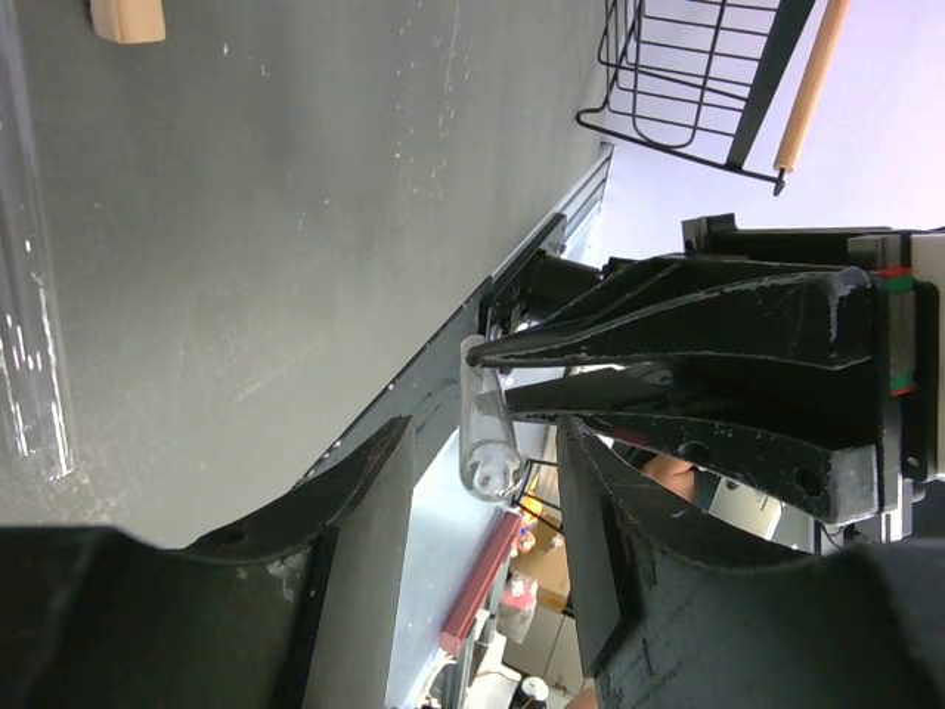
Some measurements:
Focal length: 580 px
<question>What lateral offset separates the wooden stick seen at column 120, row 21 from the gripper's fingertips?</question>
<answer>Left 8.1 centimeters</answer>
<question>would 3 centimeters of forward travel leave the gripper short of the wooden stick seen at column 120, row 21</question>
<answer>Yes</answer>
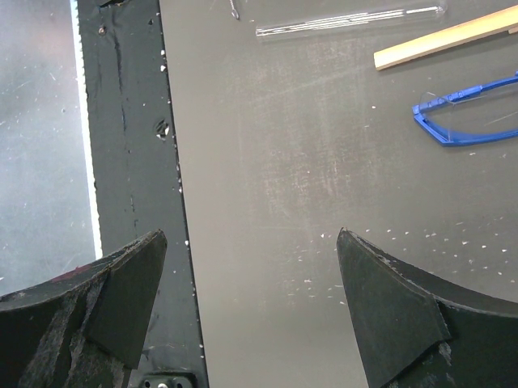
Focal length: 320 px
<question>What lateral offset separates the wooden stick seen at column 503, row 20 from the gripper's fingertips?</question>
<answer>Right 16.6 centimeters</answer>
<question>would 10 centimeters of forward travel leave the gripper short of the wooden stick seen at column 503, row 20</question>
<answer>Yes</answer>
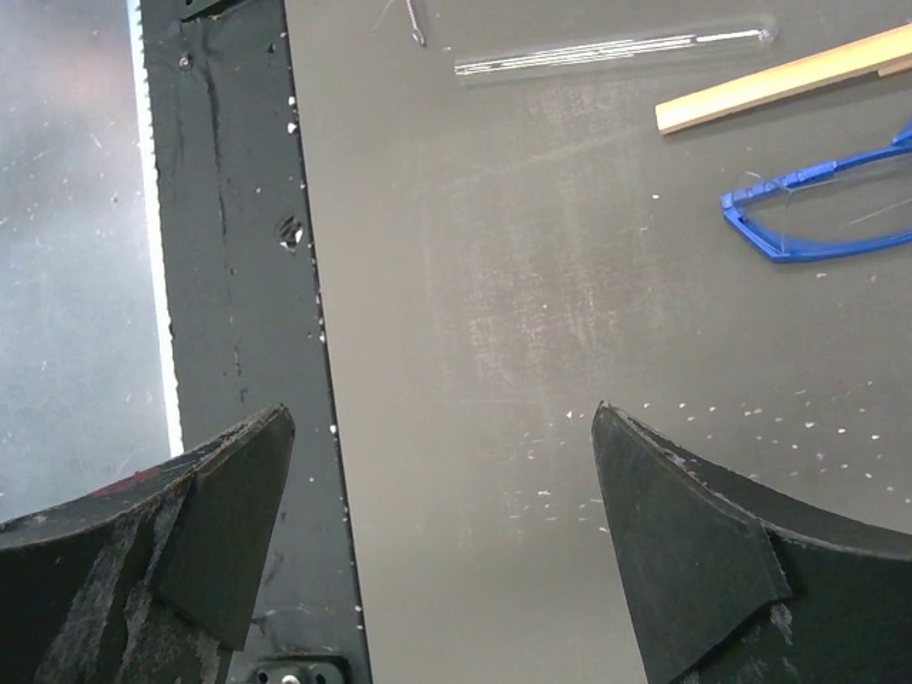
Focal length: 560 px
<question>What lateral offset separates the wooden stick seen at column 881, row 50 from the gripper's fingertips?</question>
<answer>Right 17.3 centimeters</answer>
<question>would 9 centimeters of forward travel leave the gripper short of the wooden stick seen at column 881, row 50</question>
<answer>Yes</answer>
